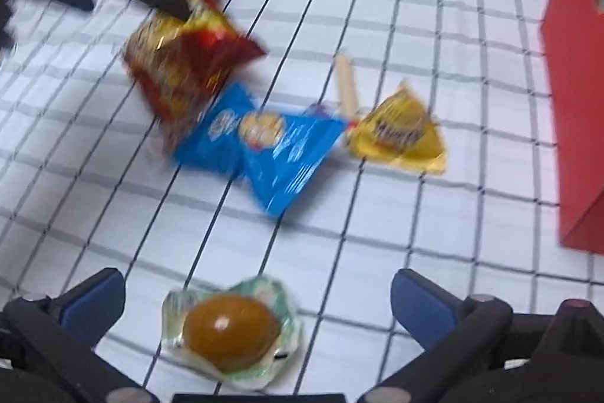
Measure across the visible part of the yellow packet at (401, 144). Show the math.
Physical size ~ 5.3 cm
Opposite edges: (371, 110), (428, 175)
Size in pixels = sqrt((428 - 371)**2 + (175 - 110)**2) = 86 px
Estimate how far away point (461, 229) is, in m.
0.231
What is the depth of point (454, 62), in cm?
30.3
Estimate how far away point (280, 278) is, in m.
0.234
